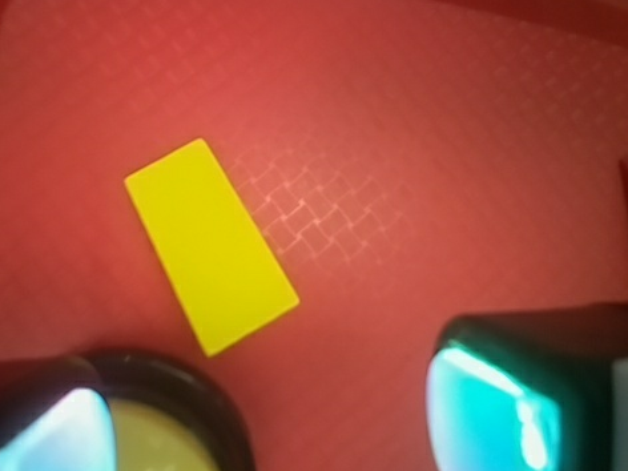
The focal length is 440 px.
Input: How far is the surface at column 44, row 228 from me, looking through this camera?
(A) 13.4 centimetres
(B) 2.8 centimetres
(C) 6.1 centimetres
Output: A
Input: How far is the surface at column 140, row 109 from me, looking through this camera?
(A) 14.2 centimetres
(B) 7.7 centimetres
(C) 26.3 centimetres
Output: A
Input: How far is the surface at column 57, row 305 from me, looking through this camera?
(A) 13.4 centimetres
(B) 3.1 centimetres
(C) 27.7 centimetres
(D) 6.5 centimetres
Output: A
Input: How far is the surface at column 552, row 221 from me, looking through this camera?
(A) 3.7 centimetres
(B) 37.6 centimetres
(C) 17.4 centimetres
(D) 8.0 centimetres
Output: C
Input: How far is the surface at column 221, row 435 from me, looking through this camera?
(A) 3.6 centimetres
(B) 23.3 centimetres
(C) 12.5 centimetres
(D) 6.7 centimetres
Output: C
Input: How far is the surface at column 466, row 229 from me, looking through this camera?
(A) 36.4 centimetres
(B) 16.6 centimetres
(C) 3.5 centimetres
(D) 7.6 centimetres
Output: B
